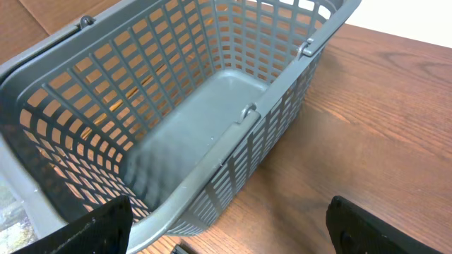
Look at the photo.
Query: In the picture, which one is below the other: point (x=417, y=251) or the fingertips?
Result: Point (x=417, y=251)
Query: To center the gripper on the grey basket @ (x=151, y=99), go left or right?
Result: Left
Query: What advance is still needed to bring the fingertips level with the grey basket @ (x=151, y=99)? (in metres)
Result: Roughly 0.365 m
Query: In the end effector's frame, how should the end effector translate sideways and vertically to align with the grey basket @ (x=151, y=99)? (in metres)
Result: 0.152 m to the left, 0.079 m down
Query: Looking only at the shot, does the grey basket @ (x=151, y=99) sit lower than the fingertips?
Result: No
